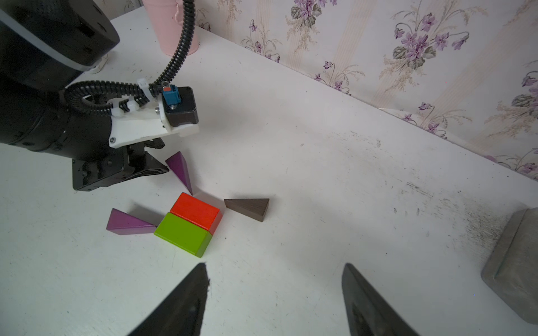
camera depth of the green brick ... 0.240 m
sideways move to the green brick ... Left 0.119 m
